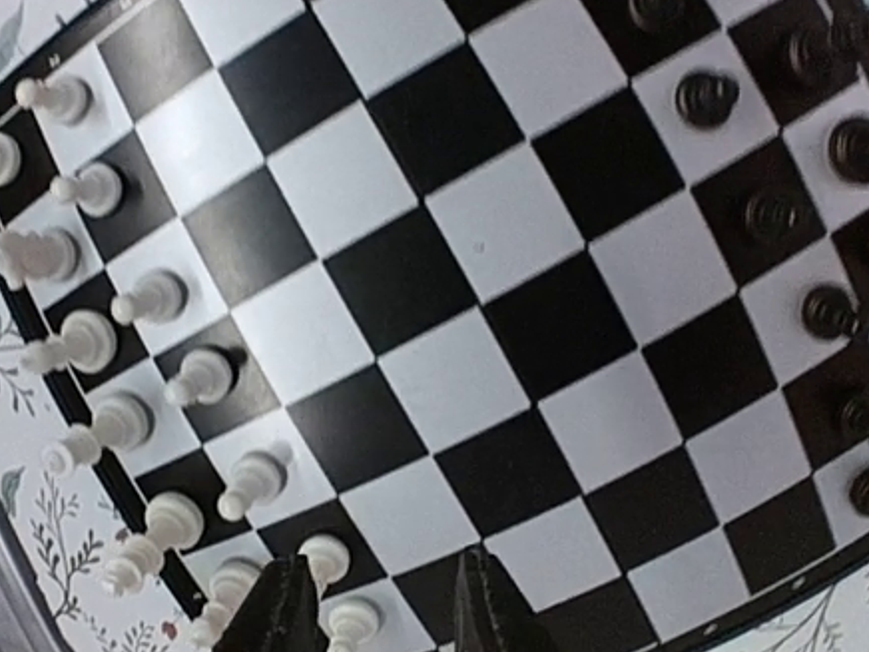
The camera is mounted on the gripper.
How far apart sideways are the gripper tips and the white pawn at [96, 190], and in what direction? -> 82 millimeters left
in my own camera frame should I move up or down so I'm pointing straight at the white pawn at [96, 190] -> up
Report the depth value at the white pawn at [96, 190]. -> ~191 millimeters
